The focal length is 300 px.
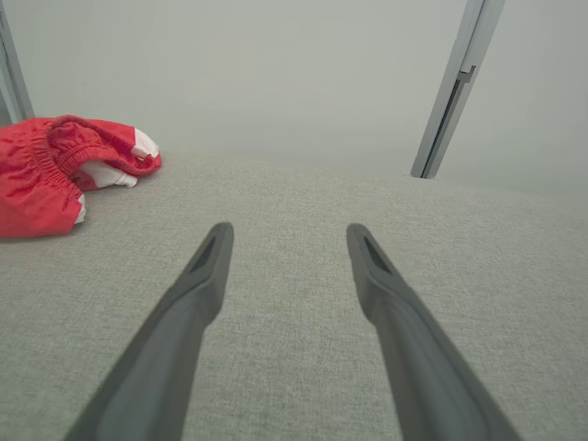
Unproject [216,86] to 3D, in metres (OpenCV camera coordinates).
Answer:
(-0.175, -0.304, 0.666)

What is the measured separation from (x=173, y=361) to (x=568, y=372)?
9.90 inches

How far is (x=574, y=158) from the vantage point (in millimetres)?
669

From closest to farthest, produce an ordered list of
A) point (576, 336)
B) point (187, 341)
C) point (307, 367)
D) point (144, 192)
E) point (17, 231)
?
point (187, 341) → point (307, 367) → point (576, 336) → point (17, 231) → point (144, 192)

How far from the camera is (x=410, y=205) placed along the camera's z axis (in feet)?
1.14

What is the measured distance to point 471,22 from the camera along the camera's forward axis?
1.816ft

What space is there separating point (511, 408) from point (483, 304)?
0.250 feet

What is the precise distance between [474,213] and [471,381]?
0.34 m

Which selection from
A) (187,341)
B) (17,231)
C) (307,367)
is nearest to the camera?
(187,341)

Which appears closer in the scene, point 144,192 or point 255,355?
point 255,355

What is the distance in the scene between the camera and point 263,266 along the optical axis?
24.4 centimetres

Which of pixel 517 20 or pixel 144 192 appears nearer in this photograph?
pixel 144 192

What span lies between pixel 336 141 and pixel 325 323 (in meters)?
0.57

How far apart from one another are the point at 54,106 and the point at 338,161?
2.391 feet

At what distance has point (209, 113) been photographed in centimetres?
70.4

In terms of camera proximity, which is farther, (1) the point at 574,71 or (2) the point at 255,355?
(1) the point at 574,71

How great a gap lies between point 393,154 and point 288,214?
0.50 meters

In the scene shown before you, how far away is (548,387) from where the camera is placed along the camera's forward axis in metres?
0.18

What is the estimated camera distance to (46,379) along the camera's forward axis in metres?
0.17

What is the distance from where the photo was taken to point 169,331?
0.07 m

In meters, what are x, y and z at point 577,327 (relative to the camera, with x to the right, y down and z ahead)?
(0.216, 0.082, 0.216)

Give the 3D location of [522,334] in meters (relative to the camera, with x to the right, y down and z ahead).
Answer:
(0.165, 0.082, 0.209)

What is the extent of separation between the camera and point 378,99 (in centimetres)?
64.9
